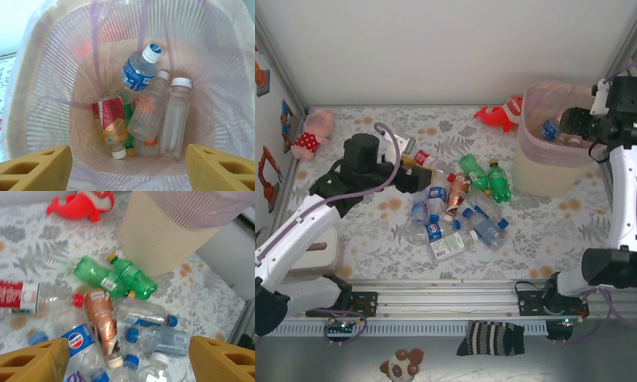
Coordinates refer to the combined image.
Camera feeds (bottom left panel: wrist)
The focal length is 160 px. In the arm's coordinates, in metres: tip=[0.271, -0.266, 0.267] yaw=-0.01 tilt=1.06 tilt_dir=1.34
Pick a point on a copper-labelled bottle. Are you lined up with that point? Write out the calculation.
Copper-labelled bottle: at (102, 318)
Going straight down, the gripper lands at: (84, 372)
Offset right in the picture ≈ 0.021 m
Offset up in the picture ≈ 0.097 m
Picture right, in the arm's axes = (cos(yaw), sin(yaw)) = (cos(-0.01), sin(-0.01)) = (1.000, -0.010)
Picture up, in the arm's axes = (-sin(yaw), cos(yaw)) = (0.010, 1.000)
Move = offset right × picture right + offset up × picture up = 0.021 × (1.000, -0.010) + 0.097 × (0.010, 1.000) = (0.022, 0.097) m
Goal = tip + move = (0.271, -0.266) + (0.022, 0.097) = (0.293, -0.169) m
Length of the move = √(0.022² + 0.097²) = 0.099 m
Lined up (within 0.02 m)? 0.099 ≥ 0.02, so no
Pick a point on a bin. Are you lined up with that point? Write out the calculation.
Bin: at (159, 242)
Going straight down, the gripper lands at: (84, 372)
Offset right in the picture ≈ 0.134 m
Offset up in the picture ≈ 0.278 m
Picture right, in the arm's axes = (cos(yaw), sin(yaw)) = (cos(-0.01), sin(-0.01)) = (1.000, -0.010)
Picture up, in the arm's axes = (-sin(yaw), cos(yaw)) = (0.010, 1.000)
Move = offset right × picture right + offset up × picture up = 0.134 × (1.000, -0.010) + 0.278 × (0.010, 1.000) = (0.137, 0.277) m
Goal = tip + move = (0.271, -0.266) + (0.137, 0.277) = (0.408, 0.011) m
Length of the move = √(0.137² + 0.277²) = 0.309 m
Lined up (within 0.02 m)? 0.309 ≥ 0.02, so no
